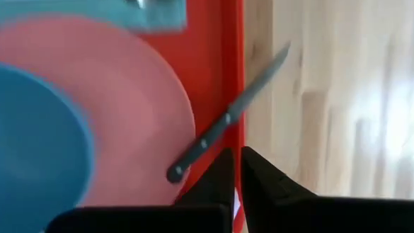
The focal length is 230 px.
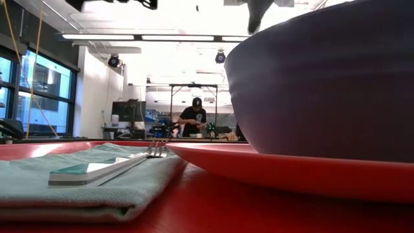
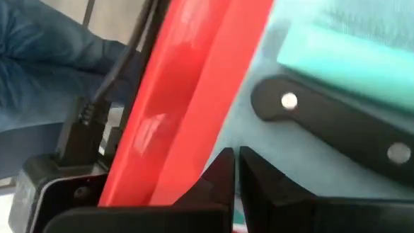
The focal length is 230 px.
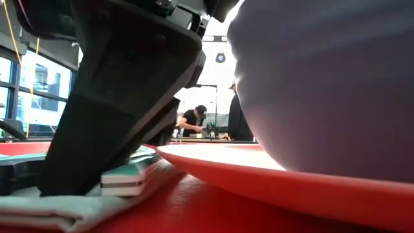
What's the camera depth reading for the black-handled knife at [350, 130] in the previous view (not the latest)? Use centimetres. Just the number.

8.3

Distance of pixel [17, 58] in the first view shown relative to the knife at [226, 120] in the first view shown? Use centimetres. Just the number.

21.7

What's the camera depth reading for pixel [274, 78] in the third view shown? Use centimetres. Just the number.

9.7

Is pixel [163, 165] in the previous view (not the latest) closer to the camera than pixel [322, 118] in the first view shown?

yep

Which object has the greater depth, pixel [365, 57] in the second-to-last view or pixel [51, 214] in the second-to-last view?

pixel [51, 214] in the second-to-last view

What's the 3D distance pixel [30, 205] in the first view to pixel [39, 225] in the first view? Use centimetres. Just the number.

2.6

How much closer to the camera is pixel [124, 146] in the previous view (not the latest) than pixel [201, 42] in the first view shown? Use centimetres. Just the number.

14.2

